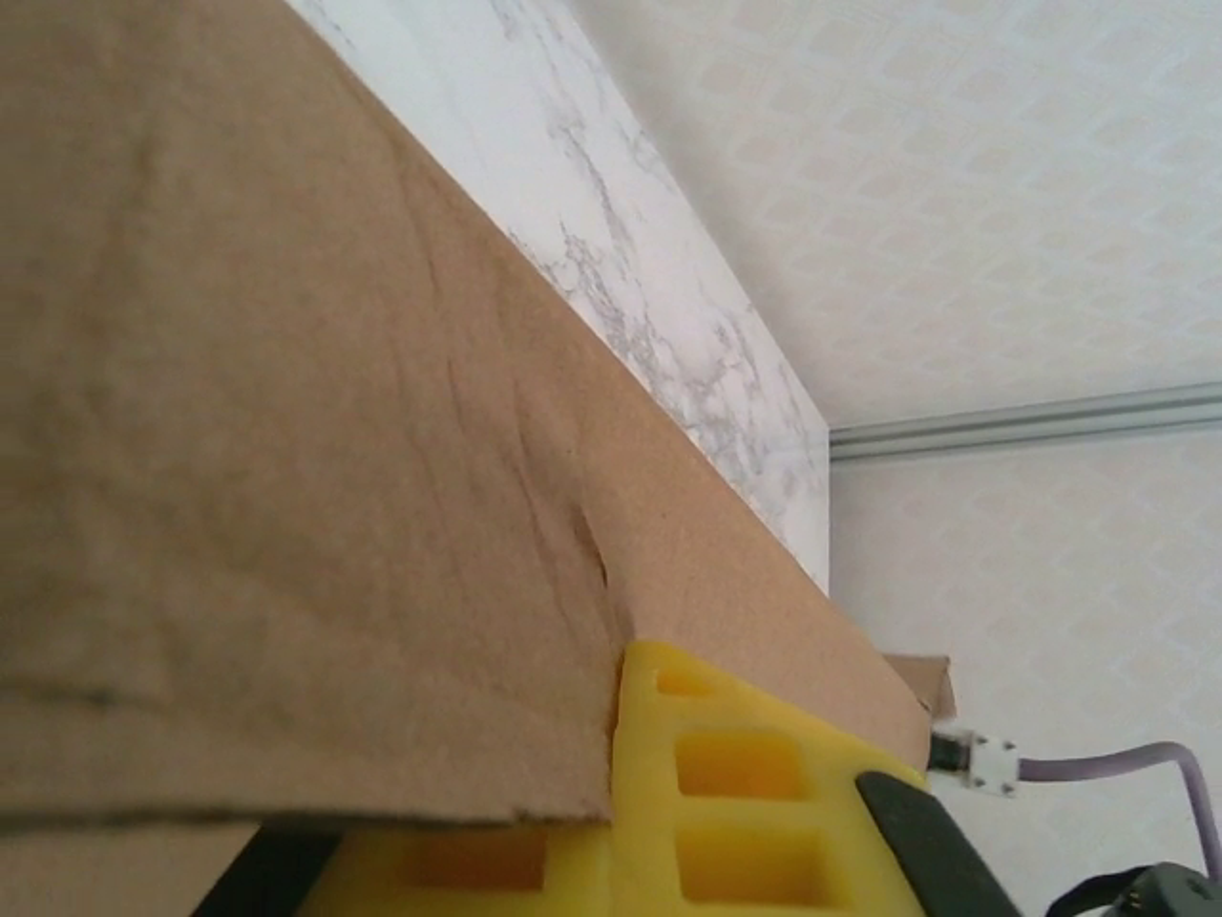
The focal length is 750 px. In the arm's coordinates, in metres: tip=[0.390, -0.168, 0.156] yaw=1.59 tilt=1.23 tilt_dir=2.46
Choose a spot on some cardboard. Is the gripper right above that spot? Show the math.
Cardboard: pixel (350, 516)
Spot straight below the gripper: (40, 671)
Error right in the image ≈ -0.047 m (as if seen from straight overhead; perspective puts the point's pixel right of the landing spot)
Error up in the image ≈ 0.014 m
Image right, in the arm's axes = (cos(yaw), sin(yaw)) = (cos(1.59), sin(1.59)) = (-0.019, 1.000)
Image up, in the arm's axes = (-sin(yaw), cos(yaw)) = (-1.000, -0.019)
Move = error right * image right + error up * image up = -0.047 * (-0.019, 1.000) + 0.014 * (-1.000, -0.019) = (-0.013, -0.047) m
Target = tip + move = (0.390, -0.168) + (-0.013, -0.047) = (0.377, -0.215) m
Length of the move = sqrt((-0.013)^2 + (-0.047)^2) = 0.049 m
Lined up (within 0.02 m)? 0.049 >= 0.02, so no
